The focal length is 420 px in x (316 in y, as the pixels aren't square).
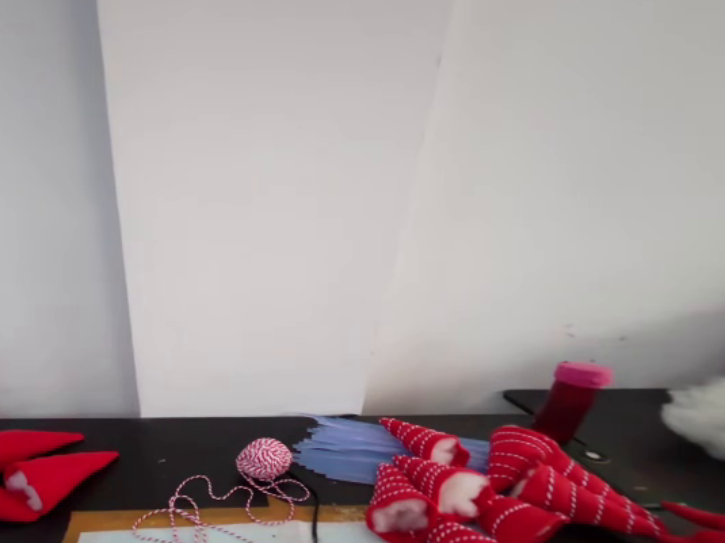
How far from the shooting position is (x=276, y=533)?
43.7 centimetres

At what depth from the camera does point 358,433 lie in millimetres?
717

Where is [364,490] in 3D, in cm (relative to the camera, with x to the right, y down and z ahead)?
(0.9, 41.0, 56.2)

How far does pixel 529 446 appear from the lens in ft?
2.216

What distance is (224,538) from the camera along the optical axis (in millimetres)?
409

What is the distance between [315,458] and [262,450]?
0.380 ft

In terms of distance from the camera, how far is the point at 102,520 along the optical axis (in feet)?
1.294

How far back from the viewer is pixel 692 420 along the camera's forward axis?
2.834ft

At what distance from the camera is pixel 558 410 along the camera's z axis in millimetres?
828

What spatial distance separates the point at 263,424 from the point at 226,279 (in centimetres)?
37.4

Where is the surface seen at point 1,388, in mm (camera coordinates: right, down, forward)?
(-669, 272, 618)

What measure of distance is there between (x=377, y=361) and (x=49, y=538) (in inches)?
27.92

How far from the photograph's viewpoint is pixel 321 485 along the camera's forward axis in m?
0.554

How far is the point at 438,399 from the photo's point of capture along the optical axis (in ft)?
3.271

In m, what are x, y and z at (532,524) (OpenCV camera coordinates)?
(0.203, 0.399, 0.507)
